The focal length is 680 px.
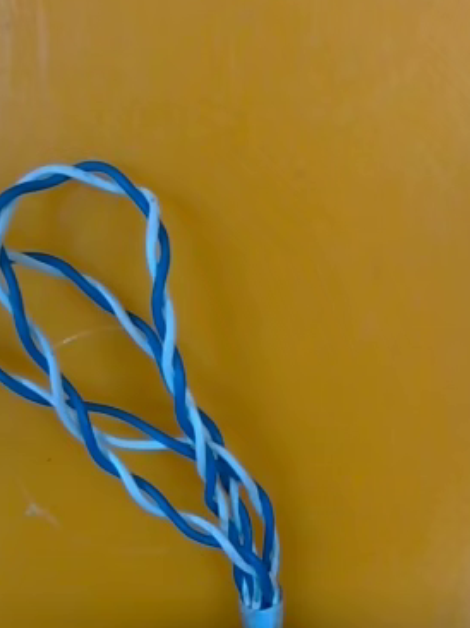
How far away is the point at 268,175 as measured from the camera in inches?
3.33

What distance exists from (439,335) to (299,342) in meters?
0.02

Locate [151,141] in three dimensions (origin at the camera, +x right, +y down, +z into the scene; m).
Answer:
(-0.010, -0.021, 0.084)

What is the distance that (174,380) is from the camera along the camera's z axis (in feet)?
0.30

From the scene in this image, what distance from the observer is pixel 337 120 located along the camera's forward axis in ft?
0.27

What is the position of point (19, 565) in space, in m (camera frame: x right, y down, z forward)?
(-0.031, 0.036, 0.097)

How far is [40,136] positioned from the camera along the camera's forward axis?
0.08 metres

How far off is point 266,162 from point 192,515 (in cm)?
4.9

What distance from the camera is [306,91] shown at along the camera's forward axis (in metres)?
0.08

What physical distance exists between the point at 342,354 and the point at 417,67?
0.119ft

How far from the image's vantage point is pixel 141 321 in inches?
3.52

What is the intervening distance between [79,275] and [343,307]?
0.112 feet

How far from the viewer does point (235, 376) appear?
9.0 centimetres

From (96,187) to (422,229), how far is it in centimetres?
4.1

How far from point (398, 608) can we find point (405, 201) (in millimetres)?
59

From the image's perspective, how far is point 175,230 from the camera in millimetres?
86

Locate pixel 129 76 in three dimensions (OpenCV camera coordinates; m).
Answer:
(-0.012, -0.028, 0.083)

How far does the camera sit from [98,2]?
8.1cm
